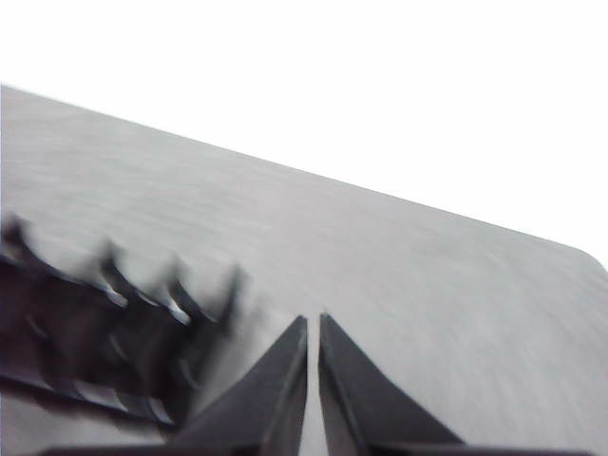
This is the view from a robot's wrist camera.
Q: Guess how far the spot at (389, 98) is from the lens. (in centimetres) Roughly is fine. Spell it out.
A: Sixty-three centimetres
Q: Which is nearer in depth, the spot at (246, 211) or the spot at (457, 197)?
A: The spot at (246, 211)
Q: depth check: the spot at (249, 150) vs the spot at (507, 268), which is farther
A: The spot at (249, 150)
Q: What's the range from the camera to the spot at (500, 231) in centimetres? Roughly is fine. Spell it out.
A: Seventy centimetres
Q: i need the depth for the spot at (365, 216)
(in centimetres) Roughly is fine. Spell it out.
A: Sixty-four centimetres
